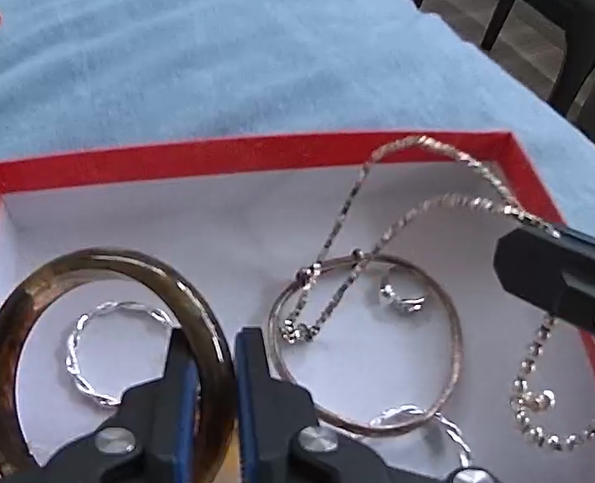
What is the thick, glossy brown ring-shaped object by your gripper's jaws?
A brown bangle
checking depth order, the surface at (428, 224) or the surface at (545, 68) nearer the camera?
Going with the surface at (428, 224).
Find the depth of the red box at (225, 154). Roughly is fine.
7 inches.
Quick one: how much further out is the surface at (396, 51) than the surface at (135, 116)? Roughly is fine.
Roughly 3 inches.
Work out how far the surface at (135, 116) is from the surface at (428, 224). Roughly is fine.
Estimated: 5 inches.
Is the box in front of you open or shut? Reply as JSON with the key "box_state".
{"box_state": "open"}
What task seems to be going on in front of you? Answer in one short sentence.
Pieces of jewellery are being handled, likely picked out of or placed into a box.
